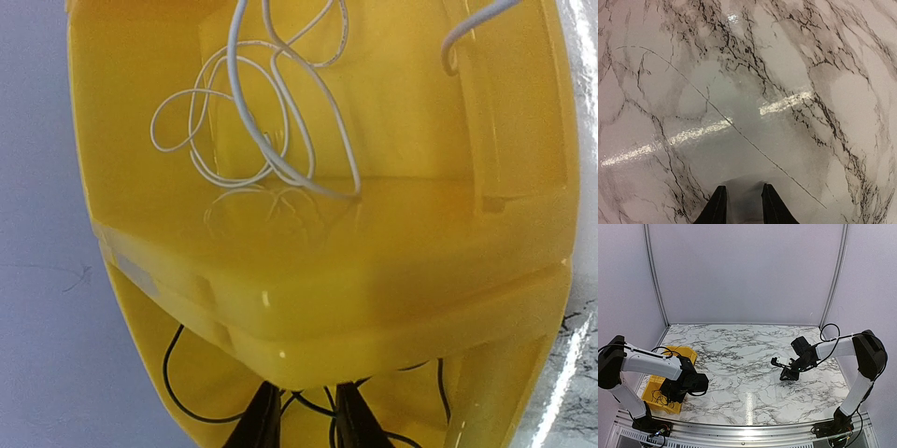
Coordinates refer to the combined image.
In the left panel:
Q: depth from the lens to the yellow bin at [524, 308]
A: 4.5 cm
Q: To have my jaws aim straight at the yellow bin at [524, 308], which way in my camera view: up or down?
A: up
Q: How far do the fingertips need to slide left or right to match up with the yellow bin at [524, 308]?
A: right by 3.8 cm
